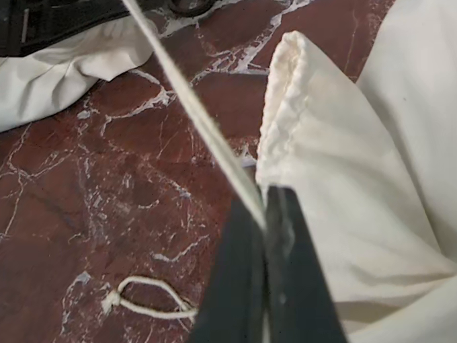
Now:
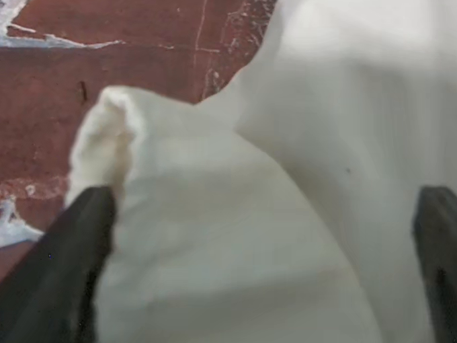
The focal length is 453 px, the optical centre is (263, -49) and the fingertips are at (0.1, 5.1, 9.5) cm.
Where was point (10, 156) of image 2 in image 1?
[247, 125]
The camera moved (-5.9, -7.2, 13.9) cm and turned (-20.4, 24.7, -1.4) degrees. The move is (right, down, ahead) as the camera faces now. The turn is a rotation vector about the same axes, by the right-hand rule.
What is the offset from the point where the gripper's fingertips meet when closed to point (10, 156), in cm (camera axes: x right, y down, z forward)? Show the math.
Same point in image 1: (247, 125)
Lens distortion: small
With the camera's turn undone = (247, 125) rotated by (20.4, -24.7, 1.4) degrees = (39, -40)
Shift in y = -40 - 156 = -196 px
Pixels from centre = -40 - (-49) = 9 px
Depth = (focal length × move down - pixels from centre × move ahead) / shift = (453 × (-7.2) - 9 × 13.9) / (-196) = (-3261.6 - 125.1) / (-196) = -3386.7 / (-196) = 17.3 cm
Right of the camera ≈ -9.7 cm
Down from the camera ≈ 7.3 cm
Offset = (right, down, depth) - fingertips = (-9.7, 7.3, 17.3) - (0.1, 5.1, 9.5) = (-9.8, 2.2, 7.8) cm
If I closed now, would that point be between the fingertips? no
